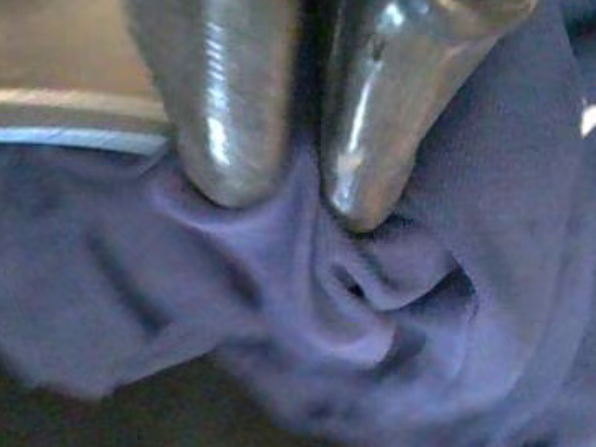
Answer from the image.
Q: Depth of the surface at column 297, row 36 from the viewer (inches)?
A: Approximately 2.5 in
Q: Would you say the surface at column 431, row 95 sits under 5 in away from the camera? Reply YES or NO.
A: YES
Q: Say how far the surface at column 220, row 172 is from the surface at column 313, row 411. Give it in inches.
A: Approximately 7.6 in
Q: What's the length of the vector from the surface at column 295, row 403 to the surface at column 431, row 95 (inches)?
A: Approximately 8.1 in
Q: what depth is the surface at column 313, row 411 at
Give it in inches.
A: Approximately 9.9 in
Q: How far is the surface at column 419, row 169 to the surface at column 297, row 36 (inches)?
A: Approximately 1.4 in
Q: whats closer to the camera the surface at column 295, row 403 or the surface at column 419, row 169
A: The surface at column 419, row 169
